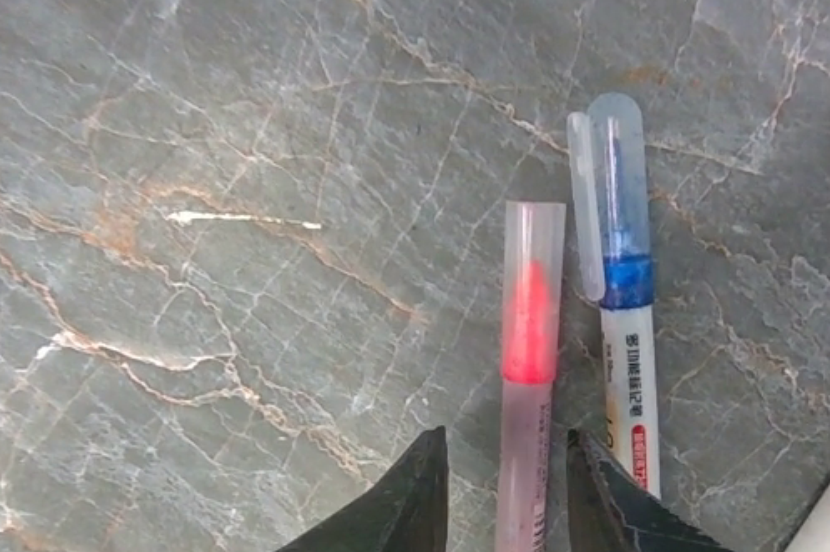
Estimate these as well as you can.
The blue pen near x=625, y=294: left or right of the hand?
right
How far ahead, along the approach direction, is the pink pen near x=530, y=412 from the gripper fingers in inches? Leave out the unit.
0.4
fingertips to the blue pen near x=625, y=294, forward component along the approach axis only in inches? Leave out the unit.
1.0
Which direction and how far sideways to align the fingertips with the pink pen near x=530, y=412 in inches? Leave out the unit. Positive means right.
+0.2
